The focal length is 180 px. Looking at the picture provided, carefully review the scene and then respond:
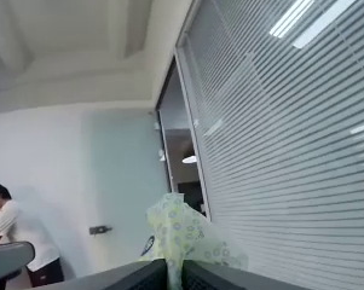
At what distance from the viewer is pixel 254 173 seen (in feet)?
2.357

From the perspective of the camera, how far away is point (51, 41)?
2007 mm

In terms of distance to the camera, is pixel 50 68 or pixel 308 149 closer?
pixel 308 149

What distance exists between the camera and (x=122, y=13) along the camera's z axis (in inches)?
75.01

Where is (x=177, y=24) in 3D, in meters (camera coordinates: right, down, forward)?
(-0.031, -0.947, 1.323)

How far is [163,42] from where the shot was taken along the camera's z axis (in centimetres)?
168.1

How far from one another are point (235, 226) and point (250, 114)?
53.9cm

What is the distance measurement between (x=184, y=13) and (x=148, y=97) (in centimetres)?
141.4

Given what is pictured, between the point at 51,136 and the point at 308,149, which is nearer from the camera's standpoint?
the point at 308,149

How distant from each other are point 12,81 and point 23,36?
0.616m

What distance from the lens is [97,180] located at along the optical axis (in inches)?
69.18

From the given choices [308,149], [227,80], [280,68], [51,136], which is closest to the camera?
[308,149]

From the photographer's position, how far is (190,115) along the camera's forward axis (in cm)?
126.1

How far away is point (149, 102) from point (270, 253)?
2.054 m

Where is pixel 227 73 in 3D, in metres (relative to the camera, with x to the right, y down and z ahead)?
(0.223, -0.353, 0.862)

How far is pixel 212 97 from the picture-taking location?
101.5 centimetres

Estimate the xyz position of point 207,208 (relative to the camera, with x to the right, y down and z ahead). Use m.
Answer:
(0.158, 0.385, 1.061)

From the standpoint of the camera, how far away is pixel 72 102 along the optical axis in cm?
210.8

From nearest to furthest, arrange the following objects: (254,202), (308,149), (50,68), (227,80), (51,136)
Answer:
1. (308,149)
2. (254,202)
3. (227,80)
4. (51,136)
5. (50,68)

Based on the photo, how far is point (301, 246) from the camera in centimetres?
48.5

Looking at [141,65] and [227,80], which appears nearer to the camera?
[227,80]

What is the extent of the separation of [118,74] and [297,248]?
272.2 cm

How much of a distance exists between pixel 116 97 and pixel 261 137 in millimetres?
2125
